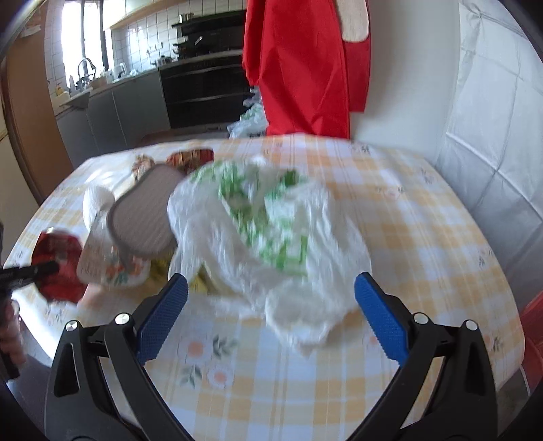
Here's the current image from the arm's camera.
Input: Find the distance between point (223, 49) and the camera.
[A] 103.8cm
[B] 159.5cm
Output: [B]
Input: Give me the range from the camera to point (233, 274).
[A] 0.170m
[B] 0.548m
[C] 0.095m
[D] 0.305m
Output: [A]
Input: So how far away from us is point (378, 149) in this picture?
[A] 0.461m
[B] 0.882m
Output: [A]
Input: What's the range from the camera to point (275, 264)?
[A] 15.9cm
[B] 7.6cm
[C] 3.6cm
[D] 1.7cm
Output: [A]
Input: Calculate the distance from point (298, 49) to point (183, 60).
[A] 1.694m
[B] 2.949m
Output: [A]
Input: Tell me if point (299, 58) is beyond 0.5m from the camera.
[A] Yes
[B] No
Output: [B]
